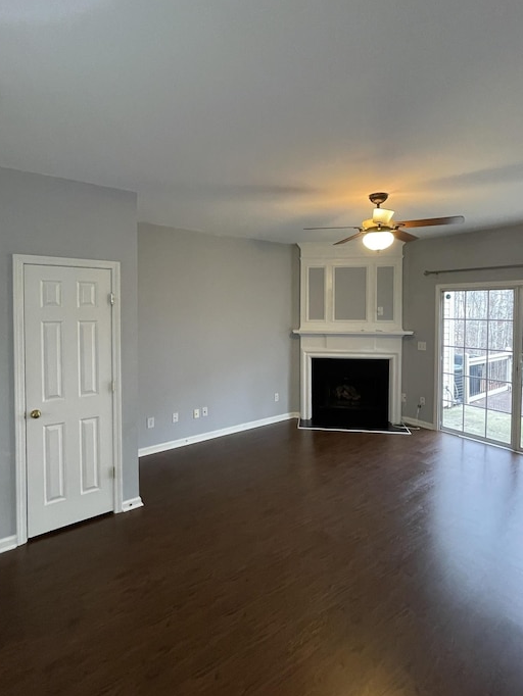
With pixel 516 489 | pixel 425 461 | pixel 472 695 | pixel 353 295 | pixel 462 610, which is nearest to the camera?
pixel 472 695

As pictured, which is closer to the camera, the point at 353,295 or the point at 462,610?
the point at 462,610

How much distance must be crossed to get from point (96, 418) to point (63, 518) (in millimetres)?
788

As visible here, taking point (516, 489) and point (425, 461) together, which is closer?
point (516, 489)

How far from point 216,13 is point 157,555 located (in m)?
3.14

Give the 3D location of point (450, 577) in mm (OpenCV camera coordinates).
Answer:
(1239, 1483, 2615)

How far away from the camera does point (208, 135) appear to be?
210cm

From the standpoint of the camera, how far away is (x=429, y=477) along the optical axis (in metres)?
4.09

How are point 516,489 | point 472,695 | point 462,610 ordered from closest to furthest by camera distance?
point 472,695 → point 462,610 → point 516,489

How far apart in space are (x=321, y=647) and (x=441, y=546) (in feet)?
4.31

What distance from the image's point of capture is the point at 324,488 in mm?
3853

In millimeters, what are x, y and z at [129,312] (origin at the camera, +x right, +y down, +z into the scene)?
(-1147, -319, 3289)

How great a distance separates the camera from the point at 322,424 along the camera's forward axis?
5909 millimetres

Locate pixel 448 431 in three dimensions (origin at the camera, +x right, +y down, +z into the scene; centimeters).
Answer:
(265, 115, 548)

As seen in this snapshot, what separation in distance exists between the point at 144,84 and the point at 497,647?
328 centimetres

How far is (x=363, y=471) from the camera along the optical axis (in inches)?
166

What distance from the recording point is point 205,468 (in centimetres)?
433

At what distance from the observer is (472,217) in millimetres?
4166

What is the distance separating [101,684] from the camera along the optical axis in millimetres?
1903

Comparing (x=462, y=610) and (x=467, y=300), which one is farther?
(x=467, y=300)

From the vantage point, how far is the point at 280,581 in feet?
8.51

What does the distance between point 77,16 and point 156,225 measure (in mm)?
3318

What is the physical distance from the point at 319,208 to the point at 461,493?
3.07m
